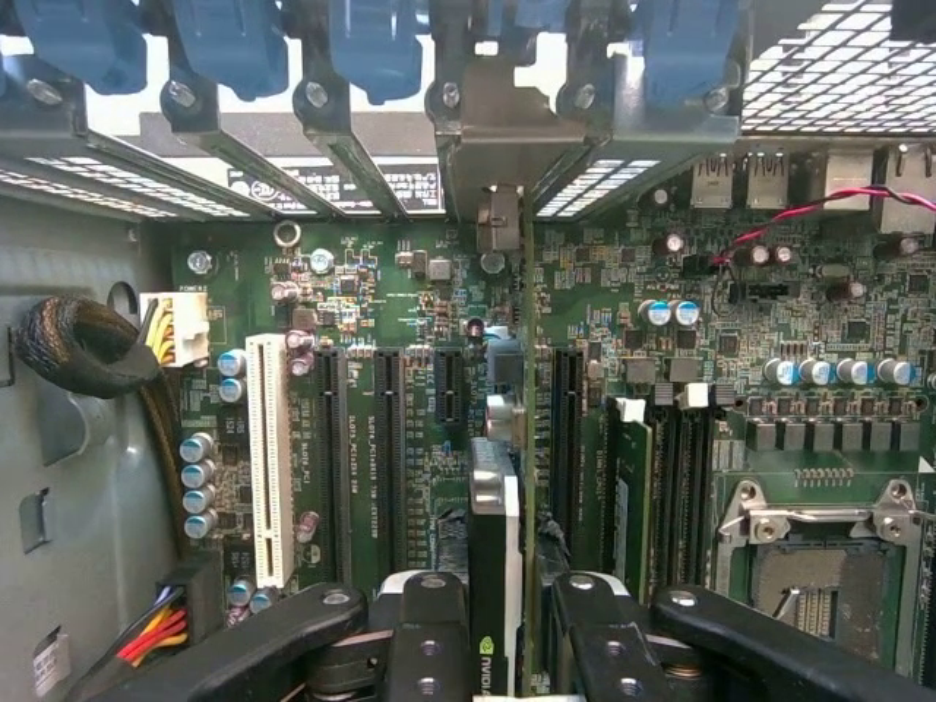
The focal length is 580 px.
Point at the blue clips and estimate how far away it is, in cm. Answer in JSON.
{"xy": [373, 44], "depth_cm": 7.5}
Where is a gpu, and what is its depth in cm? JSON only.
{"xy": [496, 534], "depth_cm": 13.4}
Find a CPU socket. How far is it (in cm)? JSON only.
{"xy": [827, 543], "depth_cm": 20.9}
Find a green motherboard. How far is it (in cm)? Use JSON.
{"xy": [382, 293], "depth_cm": 19.9}
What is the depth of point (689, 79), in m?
0.080
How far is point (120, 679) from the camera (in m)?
0.158
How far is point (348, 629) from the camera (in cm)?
9.3
